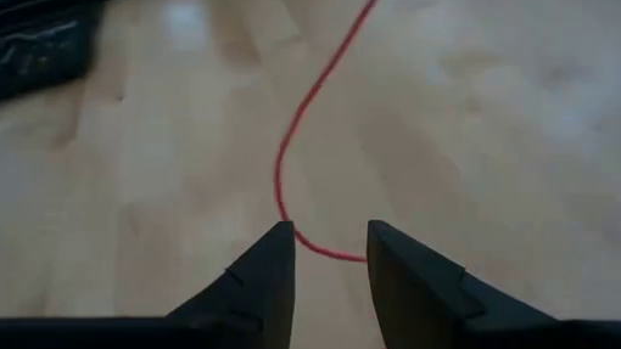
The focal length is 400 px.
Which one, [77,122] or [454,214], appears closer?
[454,214]

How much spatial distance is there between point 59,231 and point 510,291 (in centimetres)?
28.0

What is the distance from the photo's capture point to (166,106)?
0.337 meters

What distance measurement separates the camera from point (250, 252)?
0.083 m

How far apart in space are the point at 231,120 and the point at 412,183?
148mm

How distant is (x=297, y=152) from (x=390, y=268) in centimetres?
19.7

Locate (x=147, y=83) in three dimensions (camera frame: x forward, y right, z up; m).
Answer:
(0.364, -0.153, 0.086)

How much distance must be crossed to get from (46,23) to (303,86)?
0.356m

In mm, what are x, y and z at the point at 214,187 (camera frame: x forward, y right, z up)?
(268, -66, -9)

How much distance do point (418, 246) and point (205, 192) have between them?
20.2 centimetres

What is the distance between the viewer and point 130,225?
0.258 m

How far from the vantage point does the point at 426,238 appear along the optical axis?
0.727 ft

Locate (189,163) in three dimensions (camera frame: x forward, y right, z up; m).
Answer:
(0.287, -0.089, 0.008)

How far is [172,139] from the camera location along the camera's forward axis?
1.012 ft

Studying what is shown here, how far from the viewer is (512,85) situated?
0.288 m

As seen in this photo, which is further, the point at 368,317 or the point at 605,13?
the point at 605,13

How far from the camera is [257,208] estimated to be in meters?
0.252

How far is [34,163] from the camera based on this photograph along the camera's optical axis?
316 mm

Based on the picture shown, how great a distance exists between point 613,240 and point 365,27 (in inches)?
10.01

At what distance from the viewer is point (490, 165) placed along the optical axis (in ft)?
0.808

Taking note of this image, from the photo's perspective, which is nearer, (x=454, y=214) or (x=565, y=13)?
(x=454, y=214)

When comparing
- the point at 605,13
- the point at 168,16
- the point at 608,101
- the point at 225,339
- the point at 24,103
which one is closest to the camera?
the point at 225,339

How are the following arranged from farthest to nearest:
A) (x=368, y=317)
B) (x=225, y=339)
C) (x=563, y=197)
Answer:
1. (x=563, y=197)
2. (x=368, y=317)
3. (x=225, y=339)
